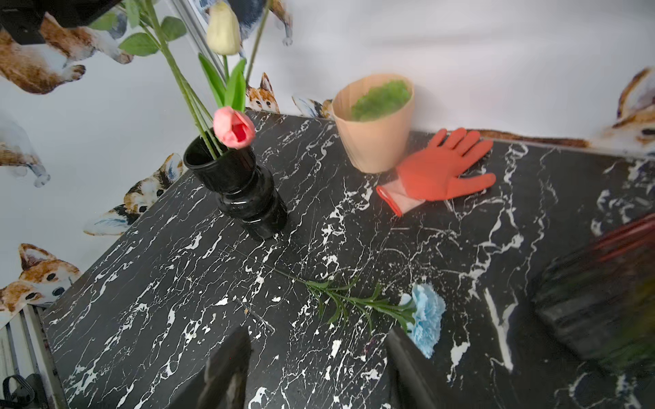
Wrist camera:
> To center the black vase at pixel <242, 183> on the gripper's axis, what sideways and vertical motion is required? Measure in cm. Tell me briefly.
Move the gripper 11.7 centimetres left and 3.7 centimetres down.
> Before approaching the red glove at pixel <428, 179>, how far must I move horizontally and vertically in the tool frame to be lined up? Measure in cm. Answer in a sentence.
It's 18.0 centimetres right and 4.3 centimetres down in the gripper's frame.
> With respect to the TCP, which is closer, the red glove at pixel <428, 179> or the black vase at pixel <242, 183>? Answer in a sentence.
From the fingertips, the nearer of the red glove at pixel <428, 179> and the black vase at pixel <242, 183> is the black vase.
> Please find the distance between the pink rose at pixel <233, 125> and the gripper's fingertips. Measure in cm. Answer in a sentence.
The gap from the gripper tips to the pink rose at pixel <233, 125> is around 16.4 centimetres.
